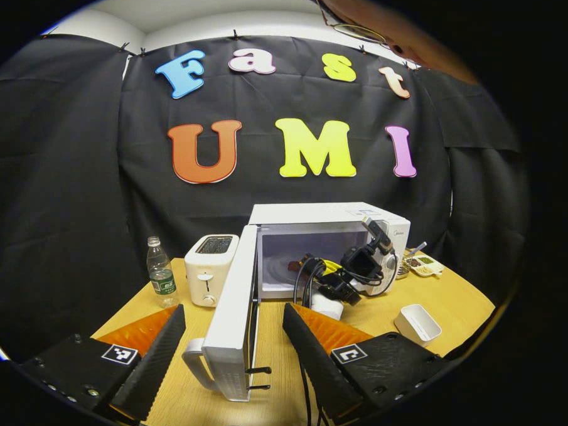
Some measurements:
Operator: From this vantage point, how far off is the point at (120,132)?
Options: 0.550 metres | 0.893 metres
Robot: 0.550 metres
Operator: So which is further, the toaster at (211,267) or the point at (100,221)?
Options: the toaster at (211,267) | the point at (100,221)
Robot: the point at (100,221)
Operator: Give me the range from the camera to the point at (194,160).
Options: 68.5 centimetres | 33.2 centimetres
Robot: 68.5 centimetres
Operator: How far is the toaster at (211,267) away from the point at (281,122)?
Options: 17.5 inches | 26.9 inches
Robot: 26.9 inches
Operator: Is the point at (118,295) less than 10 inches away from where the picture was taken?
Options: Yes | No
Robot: No
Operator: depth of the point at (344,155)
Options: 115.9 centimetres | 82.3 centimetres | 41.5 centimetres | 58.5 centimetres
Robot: 82.3 centimetres
